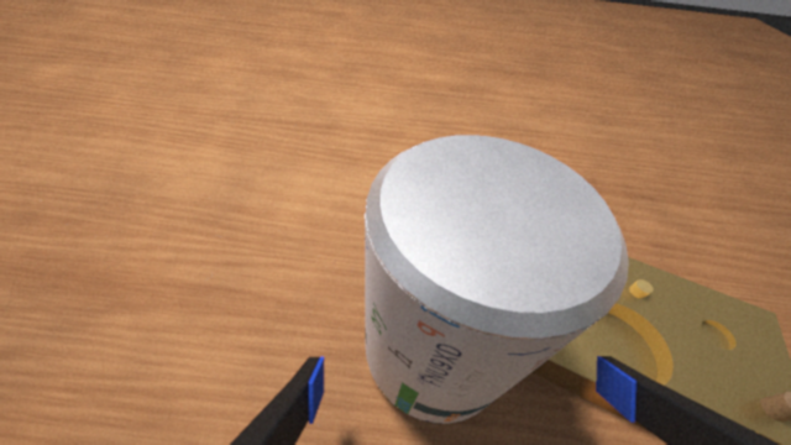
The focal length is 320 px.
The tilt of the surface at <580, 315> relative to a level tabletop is 45 degrees.
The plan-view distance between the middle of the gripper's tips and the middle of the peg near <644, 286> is 0.13 metres.
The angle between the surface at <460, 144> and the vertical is 90 degrees.
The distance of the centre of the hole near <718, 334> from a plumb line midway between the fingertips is 0.15 metres.
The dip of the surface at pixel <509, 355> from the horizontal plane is 90 degrees.
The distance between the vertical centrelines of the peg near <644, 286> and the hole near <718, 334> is 0.04 metres.
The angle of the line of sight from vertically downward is 41 degrees.
